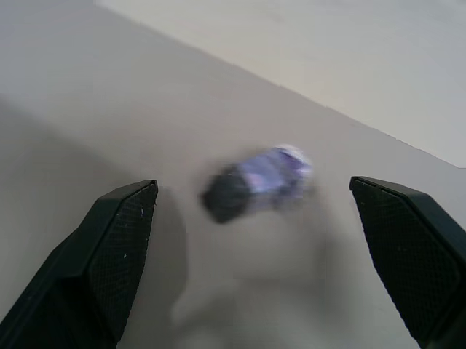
**Question:** Looking at the small grey cylinder, how wide is it (cm)? Roughly is fine.
**Answer:** 2cm

**Question:** What distance separates the small grey cylinder from the camera (cm)? Roughly is fine.
**Answer:** 10cm

